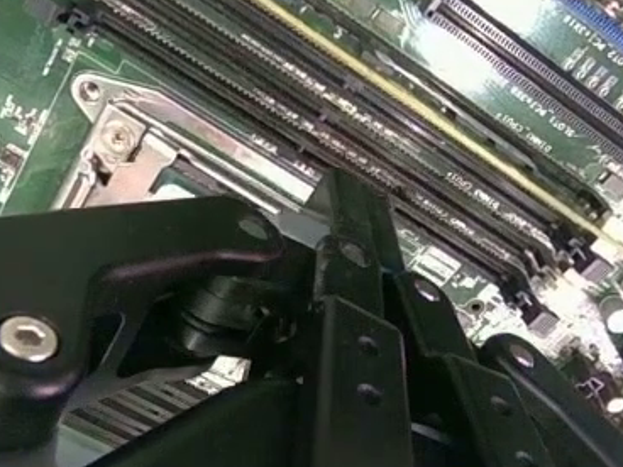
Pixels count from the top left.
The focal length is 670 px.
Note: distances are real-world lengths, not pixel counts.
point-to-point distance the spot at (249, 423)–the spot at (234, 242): 3.5 cm
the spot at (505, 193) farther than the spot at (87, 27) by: 2.9 cm
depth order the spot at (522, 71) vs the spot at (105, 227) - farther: the spot at (522, 71)
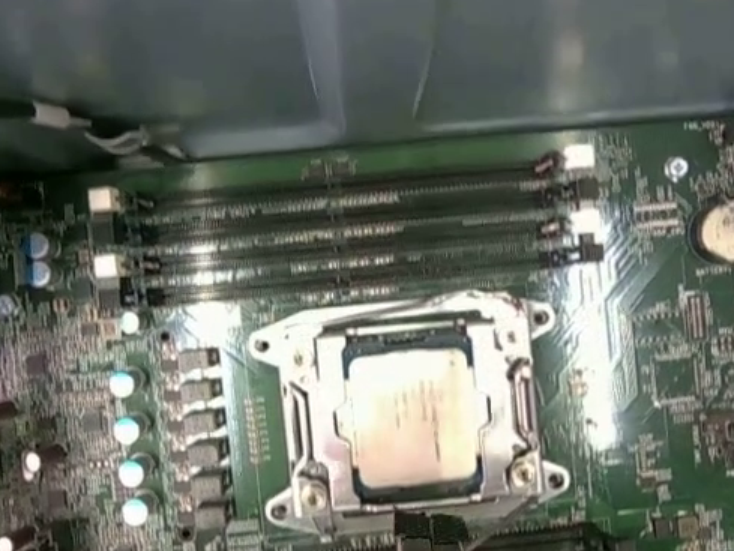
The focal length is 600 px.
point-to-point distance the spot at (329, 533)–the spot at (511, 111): 14.9 cm
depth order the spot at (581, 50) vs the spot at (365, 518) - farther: the spot at (365, 518)
